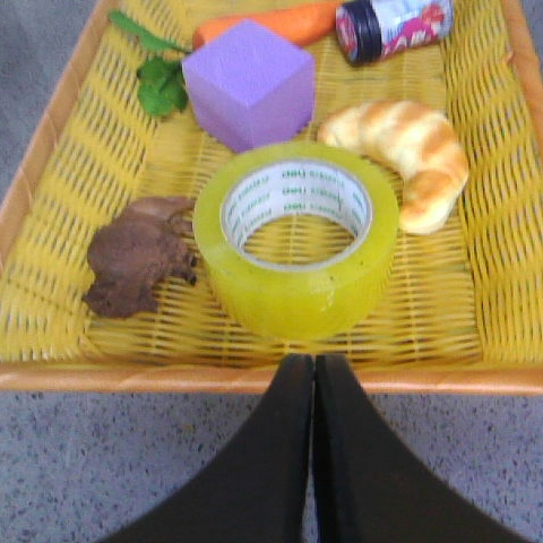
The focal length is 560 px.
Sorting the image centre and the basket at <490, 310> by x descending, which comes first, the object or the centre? The object.
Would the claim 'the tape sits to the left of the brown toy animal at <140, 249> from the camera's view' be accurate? No.
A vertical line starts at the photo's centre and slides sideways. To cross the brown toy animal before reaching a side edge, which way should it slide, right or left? Left.
